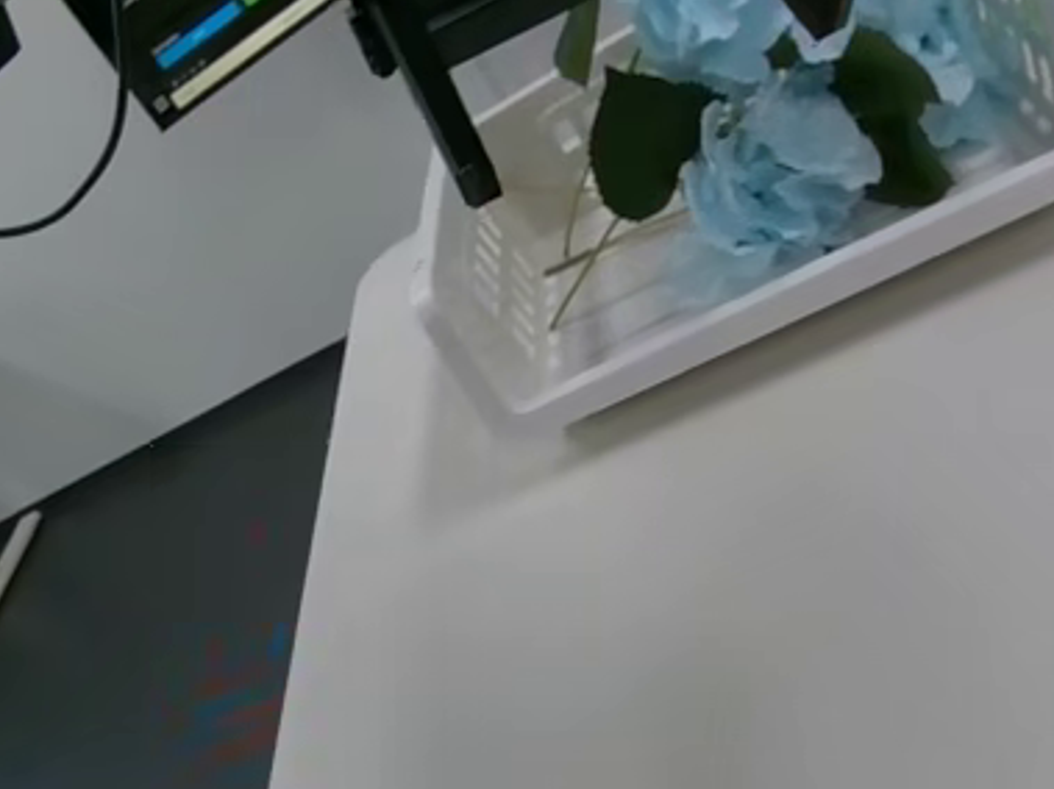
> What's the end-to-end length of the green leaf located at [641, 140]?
0.075 m
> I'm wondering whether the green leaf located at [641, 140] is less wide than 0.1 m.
yes
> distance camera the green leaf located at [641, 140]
0.583 m
